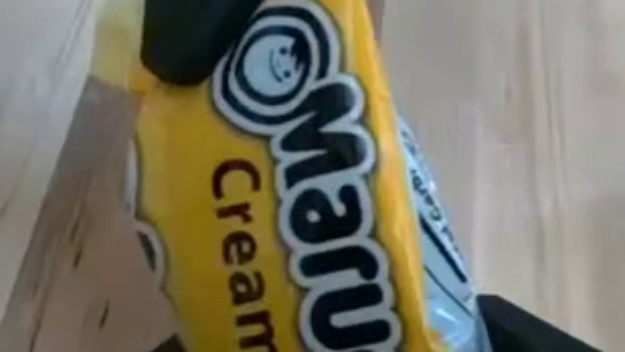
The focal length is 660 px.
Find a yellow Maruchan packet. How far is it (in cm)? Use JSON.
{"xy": [318, 288], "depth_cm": 7.2}
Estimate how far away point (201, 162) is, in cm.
7.4
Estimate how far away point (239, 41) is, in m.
0.07
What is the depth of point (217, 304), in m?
0.07
